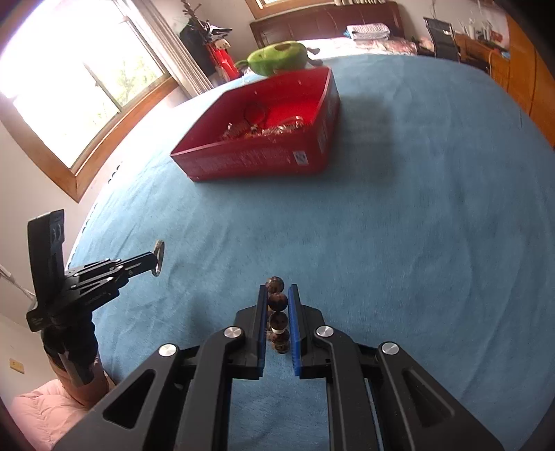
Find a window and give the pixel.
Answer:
(69,86)

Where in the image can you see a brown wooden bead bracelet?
(278, 301)

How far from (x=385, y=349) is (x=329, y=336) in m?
0.022

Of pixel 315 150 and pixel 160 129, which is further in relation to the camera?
pixel 160 129

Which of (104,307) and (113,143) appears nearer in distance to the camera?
(104,307)

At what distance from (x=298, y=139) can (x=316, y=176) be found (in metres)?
0.057

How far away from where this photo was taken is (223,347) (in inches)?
2.62

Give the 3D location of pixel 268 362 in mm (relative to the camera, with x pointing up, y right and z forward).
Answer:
(-117, -8, 173)

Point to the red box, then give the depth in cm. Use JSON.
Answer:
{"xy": [256, 163], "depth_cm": 26.9}

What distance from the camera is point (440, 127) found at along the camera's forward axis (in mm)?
221

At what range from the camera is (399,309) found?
15.4 cm

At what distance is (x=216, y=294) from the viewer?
0.227 metres

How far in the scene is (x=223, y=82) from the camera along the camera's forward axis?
6.450 ft

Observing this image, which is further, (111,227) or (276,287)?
(111,227)

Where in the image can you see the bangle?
(159, 258)

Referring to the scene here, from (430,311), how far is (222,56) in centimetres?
263.1

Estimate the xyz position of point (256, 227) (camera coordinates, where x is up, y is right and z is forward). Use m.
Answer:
(0.011, -0.025, 0.251)

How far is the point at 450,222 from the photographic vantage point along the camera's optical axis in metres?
0.166

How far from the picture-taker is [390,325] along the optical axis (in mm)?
151

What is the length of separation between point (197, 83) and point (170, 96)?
1.016 ft

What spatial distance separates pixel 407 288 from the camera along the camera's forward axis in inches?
6.28
